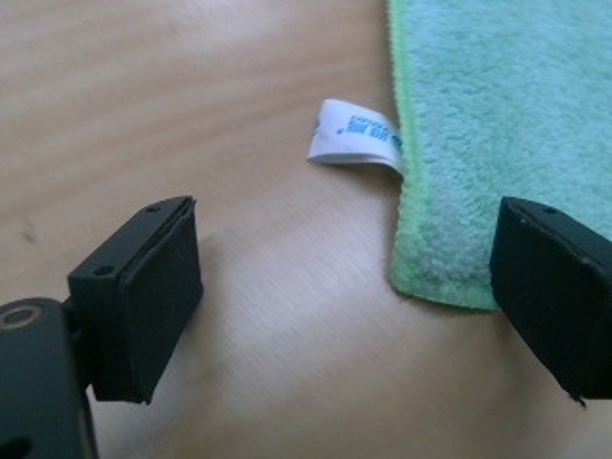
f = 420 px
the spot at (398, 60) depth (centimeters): 12.5
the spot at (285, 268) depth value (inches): 4.2
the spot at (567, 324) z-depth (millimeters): 70
